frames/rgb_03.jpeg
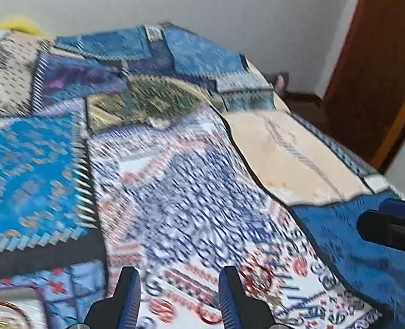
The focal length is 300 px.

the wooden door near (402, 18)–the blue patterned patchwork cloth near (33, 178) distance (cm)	208.0
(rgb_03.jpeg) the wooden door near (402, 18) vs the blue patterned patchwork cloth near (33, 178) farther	wooden door
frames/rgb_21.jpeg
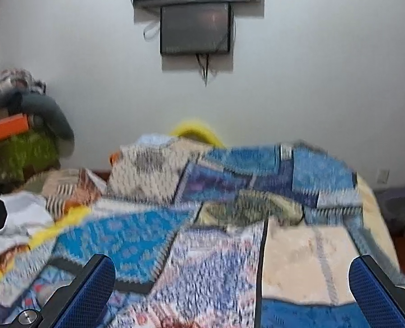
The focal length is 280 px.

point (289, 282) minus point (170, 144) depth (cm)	-61.1
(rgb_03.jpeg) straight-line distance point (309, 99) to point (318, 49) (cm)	43.2
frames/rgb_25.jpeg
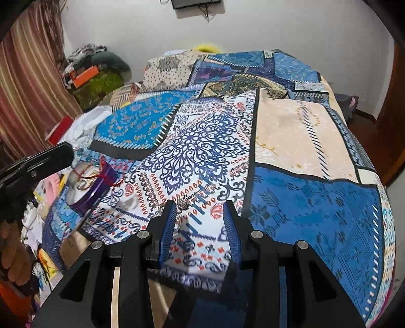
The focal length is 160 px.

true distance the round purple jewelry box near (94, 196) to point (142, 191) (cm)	9.8
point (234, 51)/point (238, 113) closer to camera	point (238, 113)
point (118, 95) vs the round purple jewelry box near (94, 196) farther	point (118, 95)
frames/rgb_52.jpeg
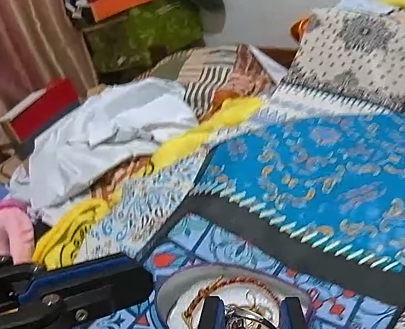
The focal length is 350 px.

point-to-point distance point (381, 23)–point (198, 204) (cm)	51.0
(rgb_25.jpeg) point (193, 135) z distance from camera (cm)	19.6
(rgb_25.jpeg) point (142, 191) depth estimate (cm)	17.1
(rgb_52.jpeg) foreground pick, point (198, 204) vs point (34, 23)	point (198, 204)
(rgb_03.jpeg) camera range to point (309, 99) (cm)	228.7
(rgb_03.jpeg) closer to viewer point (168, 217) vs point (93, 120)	point (168, 217)
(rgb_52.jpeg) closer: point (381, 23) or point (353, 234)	point (353, 234)
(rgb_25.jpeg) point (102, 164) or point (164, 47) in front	point (102, 164)
